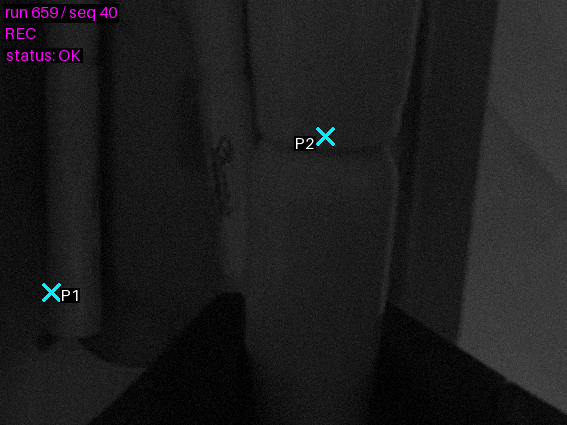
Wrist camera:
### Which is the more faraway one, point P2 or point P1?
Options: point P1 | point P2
point P1

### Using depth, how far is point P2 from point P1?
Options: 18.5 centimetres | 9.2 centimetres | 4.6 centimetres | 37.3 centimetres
18.5 centimetres

